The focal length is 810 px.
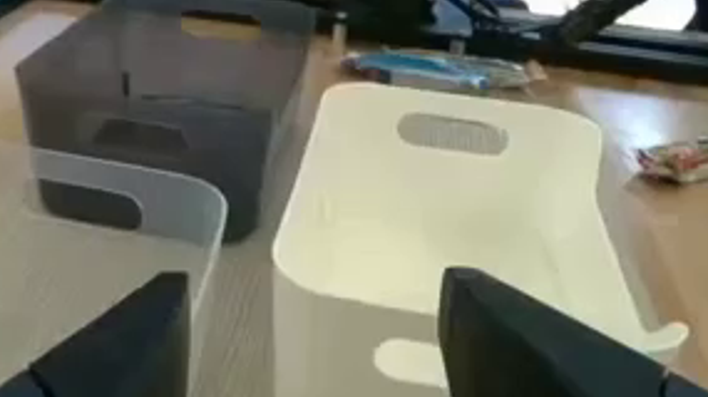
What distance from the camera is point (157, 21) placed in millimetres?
560

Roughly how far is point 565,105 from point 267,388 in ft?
1.412

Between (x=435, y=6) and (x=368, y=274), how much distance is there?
0.452 meters

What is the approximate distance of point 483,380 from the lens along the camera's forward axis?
0.095 metres

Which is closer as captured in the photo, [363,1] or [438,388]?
[438,388]

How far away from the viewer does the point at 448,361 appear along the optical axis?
0.107m

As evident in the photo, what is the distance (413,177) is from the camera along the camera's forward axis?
45.4 cm

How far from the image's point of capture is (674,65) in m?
0.758

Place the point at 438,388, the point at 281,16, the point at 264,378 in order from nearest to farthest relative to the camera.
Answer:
the point at 438,388 → the point at 264,378 → the point at 281,16

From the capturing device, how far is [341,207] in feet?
1.509

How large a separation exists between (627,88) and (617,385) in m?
0.704

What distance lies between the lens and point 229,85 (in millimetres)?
575

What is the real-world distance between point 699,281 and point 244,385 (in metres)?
0.267

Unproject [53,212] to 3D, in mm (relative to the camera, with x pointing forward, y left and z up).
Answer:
(426, 166, -8)

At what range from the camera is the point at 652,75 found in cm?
76.3

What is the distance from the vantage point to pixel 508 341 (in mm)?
88

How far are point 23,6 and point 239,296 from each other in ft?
1.618

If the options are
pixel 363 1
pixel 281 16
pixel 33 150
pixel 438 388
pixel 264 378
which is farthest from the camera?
pixel 363 1

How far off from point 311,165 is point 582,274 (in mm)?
148

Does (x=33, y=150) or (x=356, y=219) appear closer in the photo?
(x=33, y=150)

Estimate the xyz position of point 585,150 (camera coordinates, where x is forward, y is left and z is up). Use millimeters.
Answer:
(425, -113, 25)

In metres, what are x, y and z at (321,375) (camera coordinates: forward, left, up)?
(0.286, 0.012, -0.062)

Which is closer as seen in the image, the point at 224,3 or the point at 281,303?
the point at 281,303
